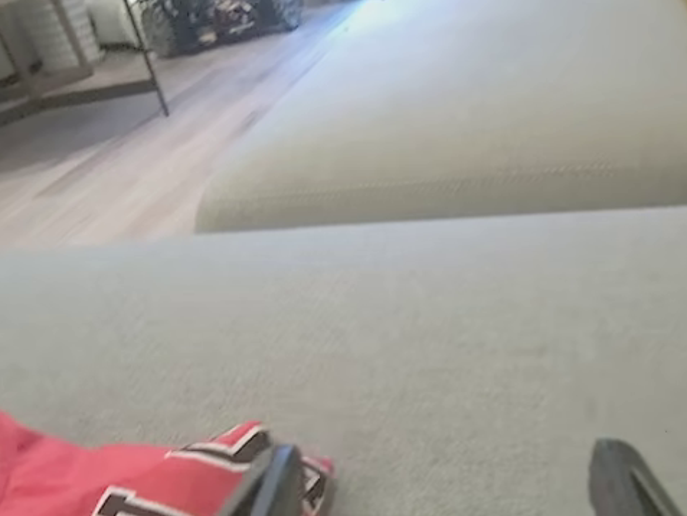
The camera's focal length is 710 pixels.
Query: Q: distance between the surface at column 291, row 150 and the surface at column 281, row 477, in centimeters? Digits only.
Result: 67.3
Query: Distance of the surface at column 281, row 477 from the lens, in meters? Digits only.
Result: 0.099
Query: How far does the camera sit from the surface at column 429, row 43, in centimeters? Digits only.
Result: 101.1
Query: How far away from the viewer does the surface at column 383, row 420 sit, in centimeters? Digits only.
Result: 29.3
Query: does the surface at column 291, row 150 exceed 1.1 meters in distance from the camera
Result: no
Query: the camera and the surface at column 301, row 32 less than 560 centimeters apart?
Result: yes
